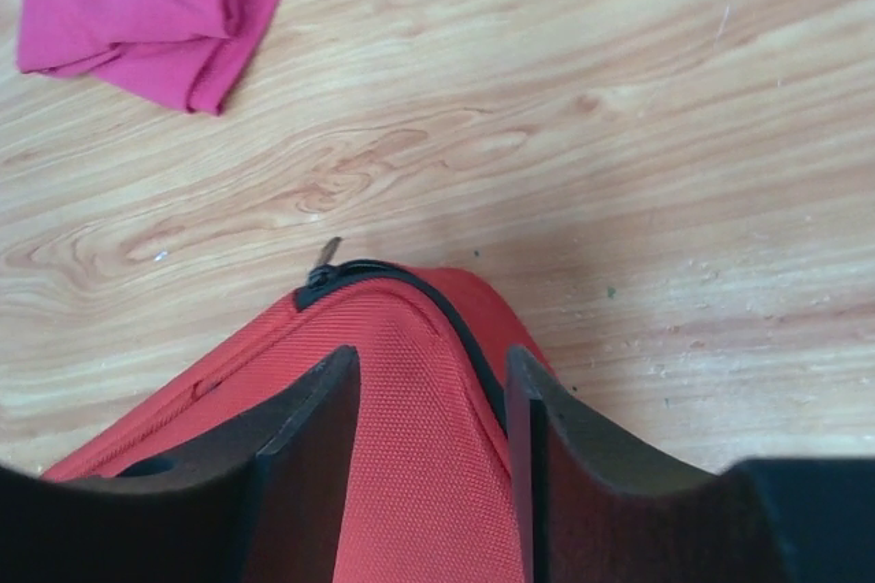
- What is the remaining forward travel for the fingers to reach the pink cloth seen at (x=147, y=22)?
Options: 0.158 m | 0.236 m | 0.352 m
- 0.236 m
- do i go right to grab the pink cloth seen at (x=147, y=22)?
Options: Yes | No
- No
